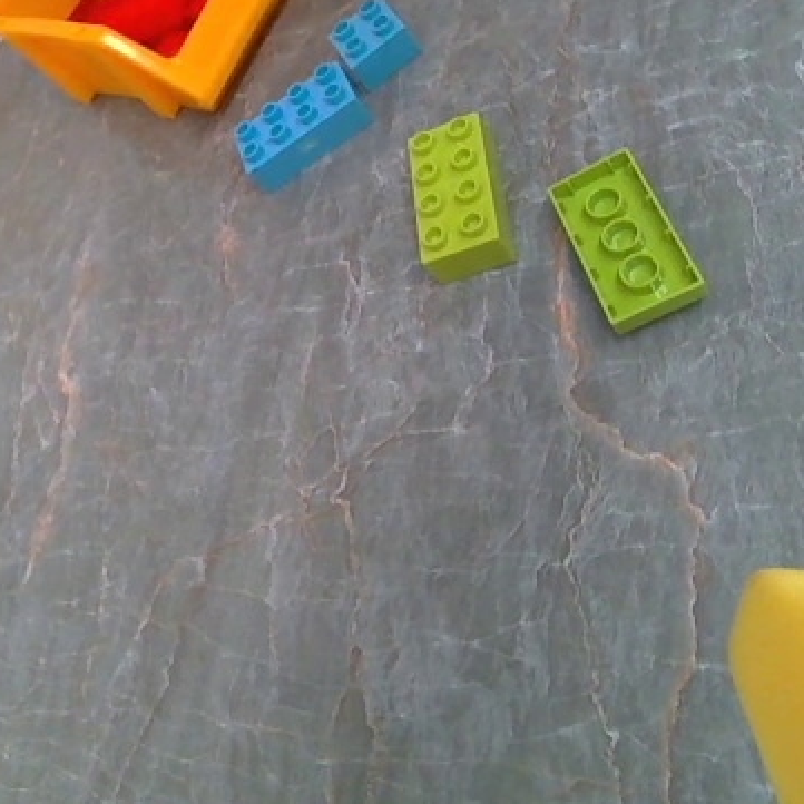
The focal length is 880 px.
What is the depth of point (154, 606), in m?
0.36
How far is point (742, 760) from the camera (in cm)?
22.8
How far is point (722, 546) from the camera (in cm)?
25.3
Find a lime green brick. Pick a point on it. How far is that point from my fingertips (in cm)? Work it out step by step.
Where the fingertips would meet: pixel (296, 607), depth ≈ 9.4 cm
Lime green brick: pixel (640, 268), depth ≈ 29.8 cm
Forward = object depth − fingertip depth = 29.8 − 9.4 = 20.4 cm
Right of the fingertips ≈ 12.0 cm
Down from the fingertips ≈ -4.0 cm
Straight-line distance = √(forward² + right² + down²) = √(20.4² + 12.0² + (-4.0)²) = 24.0 cm
